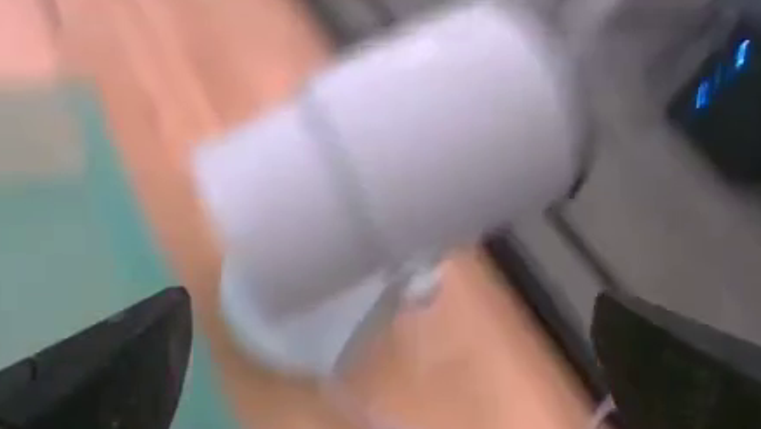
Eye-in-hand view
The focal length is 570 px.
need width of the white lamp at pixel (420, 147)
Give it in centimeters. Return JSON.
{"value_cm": 9.3}

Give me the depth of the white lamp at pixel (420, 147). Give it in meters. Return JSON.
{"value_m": 0.223}

